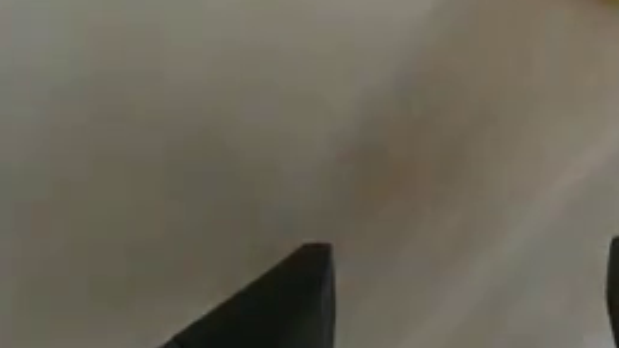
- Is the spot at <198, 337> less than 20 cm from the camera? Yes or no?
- Yes
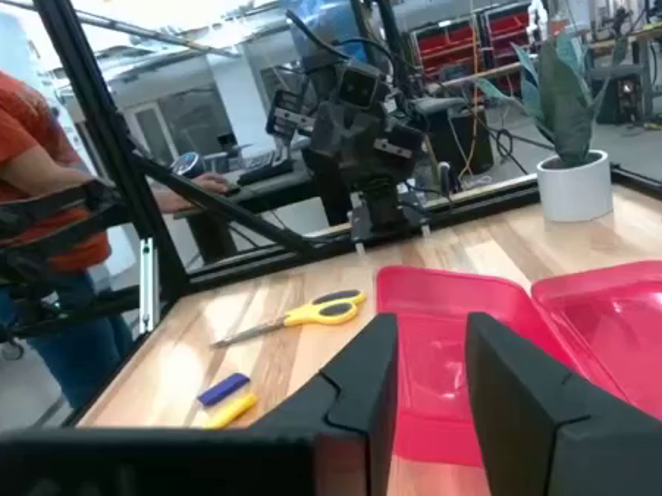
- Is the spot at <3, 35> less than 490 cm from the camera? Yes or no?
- Yes
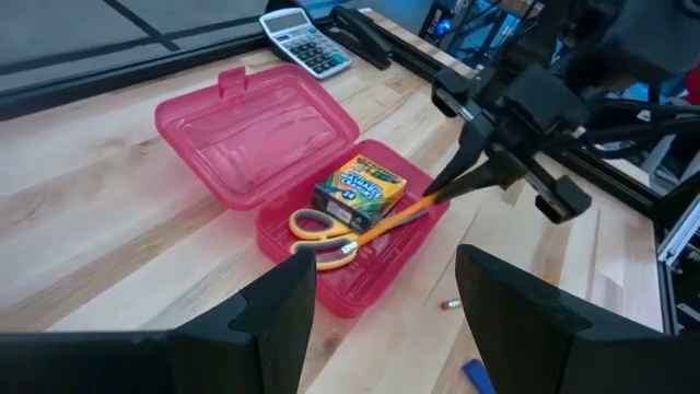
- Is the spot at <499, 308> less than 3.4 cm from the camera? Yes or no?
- No
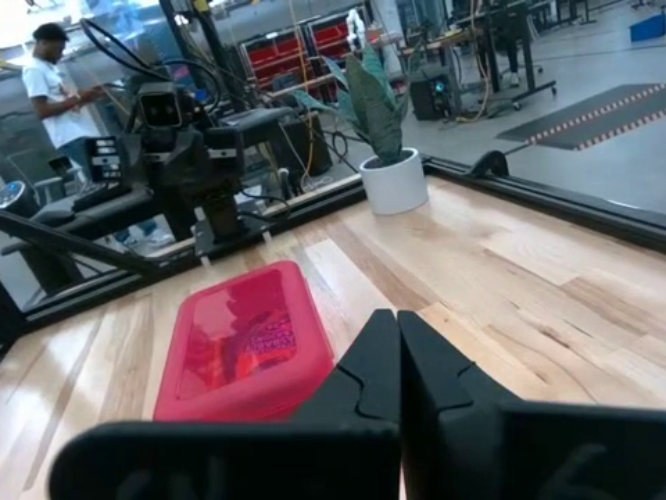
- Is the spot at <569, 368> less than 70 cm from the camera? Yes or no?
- Yes
